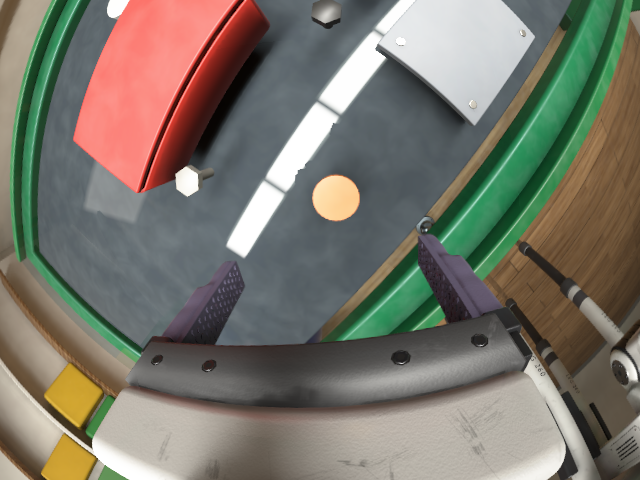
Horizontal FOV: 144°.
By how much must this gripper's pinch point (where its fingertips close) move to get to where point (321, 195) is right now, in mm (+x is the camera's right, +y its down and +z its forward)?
(-2, -63, 128)

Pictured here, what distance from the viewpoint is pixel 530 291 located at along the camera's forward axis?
126.6cm

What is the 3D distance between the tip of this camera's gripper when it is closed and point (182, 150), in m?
0.21

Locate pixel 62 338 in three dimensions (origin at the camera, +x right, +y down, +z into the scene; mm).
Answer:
(-2130, 815, 1219)

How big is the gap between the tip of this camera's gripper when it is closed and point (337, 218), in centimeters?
14.4

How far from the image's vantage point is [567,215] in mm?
1041

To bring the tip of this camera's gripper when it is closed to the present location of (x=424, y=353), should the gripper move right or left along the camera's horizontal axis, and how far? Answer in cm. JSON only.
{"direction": "right", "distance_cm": 2.1}

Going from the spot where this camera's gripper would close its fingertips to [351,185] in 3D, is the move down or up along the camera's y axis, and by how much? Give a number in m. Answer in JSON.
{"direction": "up", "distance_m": 0.073}

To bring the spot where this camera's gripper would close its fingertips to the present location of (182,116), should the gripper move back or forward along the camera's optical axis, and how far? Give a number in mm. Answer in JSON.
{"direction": "forward", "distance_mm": 44}

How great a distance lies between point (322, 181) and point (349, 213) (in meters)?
0.05

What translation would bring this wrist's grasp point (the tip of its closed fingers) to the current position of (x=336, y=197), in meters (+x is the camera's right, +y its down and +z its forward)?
(0.015, -0.061, 0.128)

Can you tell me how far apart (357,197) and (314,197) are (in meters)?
0.05

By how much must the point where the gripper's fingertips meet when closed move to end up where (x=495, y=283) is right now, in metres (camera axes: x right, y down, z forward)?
(0.842, 0.196, 0.866)

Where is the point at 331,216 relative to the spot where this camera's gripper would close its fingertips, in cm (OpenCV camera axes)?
(0.9, -4.1, 13.7)

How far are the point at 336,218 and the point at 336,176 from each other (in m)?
0.05

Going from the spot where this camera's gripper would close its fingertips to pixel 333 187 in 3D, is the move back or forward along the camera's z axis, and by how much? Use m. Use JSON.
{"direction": "forward", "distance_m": 0.124}

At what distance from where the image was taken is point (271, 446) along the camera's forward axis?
0.04 meters

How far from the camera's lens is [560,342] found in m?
1.48

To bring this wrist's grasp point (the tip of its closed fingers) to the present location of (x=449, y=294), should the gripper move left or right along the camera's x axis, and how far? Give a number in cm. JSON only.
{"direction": "right", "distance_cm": 5.1}

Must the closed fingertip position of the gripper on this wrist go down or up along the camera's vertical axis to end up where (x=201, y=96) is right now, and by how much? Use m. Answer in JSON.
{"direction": "up", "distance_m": 0.153}
